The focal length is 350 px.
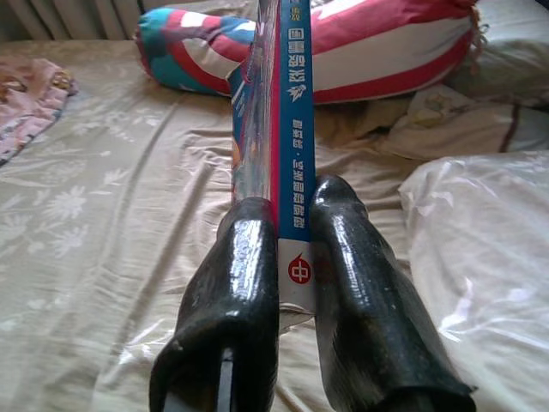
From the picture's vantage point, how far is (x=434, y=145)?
687 mm

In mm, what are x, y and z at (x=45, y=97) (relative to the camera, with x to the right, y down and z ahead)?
(-625, -292, 948)

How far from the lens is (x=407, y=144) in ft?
2.310

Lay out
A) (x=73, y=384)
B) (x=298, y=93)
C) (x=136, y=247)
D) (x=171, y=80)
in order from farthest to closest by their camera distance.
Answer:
(x=171, y=80) > (x=136, y=247) > (x=73, y=384) > (x=298, y=93)

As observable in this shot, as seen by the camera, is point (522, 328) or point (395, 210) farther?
point (395, 210)

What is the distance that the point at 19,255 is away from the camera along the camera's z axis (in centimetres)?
57.8

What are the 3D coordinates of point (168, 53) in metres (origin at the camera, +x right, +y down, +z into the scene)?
(-0.275, -0.401, 0.920)

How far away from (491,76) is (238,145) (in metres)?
0.660

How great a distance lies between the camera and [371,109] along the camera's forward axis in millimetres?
748

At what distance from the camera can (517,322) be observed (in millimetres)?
337

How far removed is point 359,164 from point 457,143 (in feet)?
0.640

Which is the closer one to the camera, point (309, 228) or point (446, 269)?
point (309, 228)

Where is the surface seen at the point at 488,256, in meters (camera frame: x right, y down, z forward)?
(0.258, 0.063, 0.402)

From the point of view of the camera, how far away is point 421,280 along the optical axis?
44.6 centimetres

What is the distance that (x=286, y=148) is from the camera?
0.306ft

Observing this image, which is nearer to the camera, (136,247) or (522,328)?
(522,328)

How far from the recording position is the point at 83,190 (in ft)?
2.293

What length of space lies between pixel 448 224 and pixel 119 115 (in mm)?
836

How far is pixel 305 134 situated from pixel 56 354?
495mm

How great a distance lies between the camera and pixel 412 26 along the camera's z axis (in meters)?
0.576

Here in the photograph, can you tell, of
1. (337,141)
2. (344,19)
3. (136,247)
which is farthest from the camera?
(337,141)

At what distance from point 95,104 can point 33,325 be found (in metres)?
0.692

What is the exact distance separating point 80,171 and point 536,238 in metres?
0.819
